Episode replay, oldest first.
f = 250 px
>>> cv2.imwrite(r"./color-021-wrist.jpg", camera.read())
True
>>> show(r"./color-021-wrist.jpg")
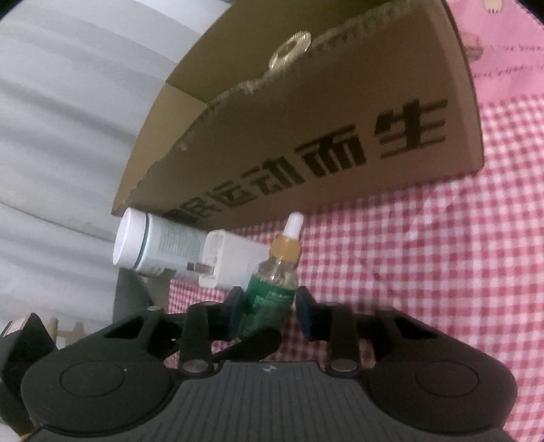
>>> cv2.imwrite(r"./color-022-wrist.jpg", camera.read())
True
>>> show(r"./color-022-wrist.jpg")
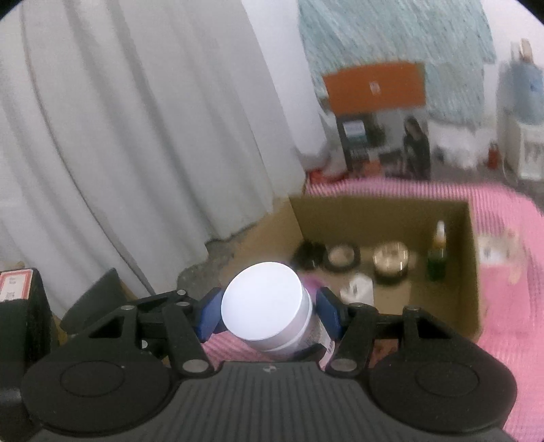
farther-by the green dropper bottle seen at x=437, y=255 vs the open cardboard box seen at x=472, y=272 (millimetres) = 72
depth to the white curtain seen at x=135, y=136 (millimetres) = 939
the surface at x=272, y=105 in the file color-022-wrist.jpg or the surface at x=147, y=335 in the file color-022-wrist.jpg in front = surface at x=147, y=335 in the file color-022-wrist.jpg
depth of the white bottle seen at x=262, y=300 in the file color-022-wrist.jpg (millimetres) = 118
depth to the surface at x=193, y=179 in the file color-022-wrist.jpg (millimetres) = 1193
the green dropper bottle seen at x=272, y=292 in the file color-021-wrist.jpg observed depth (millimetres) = 131
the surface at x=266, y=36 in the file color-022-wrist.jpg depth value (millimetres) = 1088
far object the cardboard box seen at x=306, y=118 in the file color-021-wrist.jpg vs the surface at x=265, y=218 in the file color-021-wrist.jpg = surface at x=265, y=218 in the file color-021-wrist.jpg
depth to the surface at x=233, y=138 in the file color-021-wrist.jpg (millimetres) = 103
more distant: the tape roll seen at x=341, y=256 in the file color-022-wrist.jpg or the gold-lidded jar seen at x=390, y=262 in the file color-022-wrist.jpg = tape roll
